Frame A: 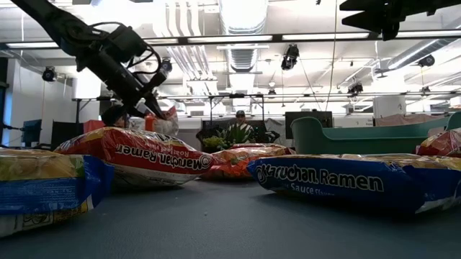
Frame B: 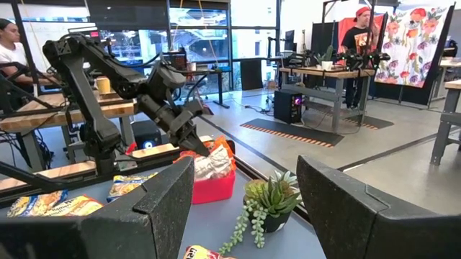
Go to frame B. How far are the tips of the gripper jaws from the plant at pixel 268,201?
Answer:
34cm
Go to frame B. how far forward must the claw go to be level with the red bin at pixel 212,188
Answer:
35cm
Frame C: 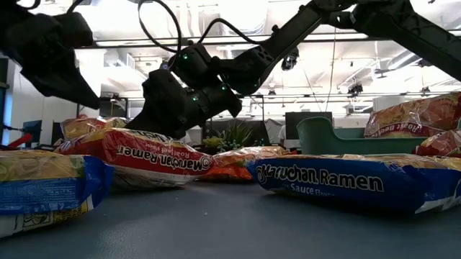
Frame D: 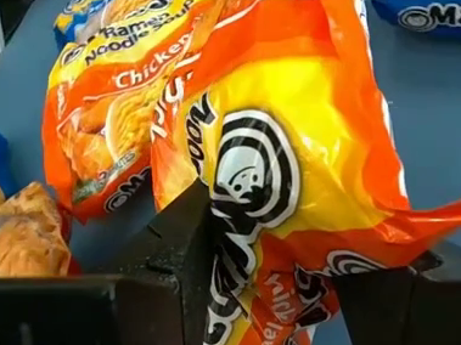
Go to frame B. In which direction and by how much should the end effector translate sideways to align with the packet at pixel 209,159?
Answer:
5cm left
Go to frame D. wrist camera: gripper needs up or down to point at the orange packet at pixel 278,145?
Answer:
up
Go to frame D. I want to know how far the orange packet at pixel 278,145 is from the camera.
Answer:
7cm
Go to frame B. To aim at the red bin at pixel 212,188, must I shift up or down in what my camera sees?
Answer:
down
